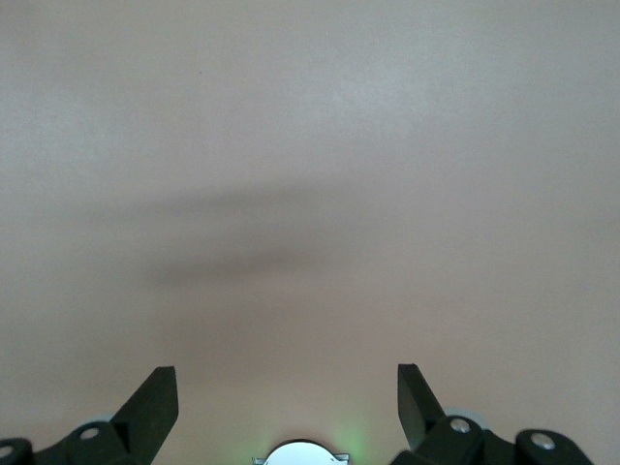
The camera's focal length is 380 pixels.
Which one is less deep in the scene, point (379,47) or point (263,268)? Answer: point (379,47)
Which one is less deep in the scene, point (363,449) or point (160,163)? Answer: point (160,163)
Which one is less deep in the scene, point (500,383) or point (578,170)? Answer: point (578,170)
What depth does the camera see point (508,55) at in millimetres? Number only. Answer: 533
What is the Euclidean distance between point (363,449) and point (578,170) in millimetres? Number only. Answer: 623
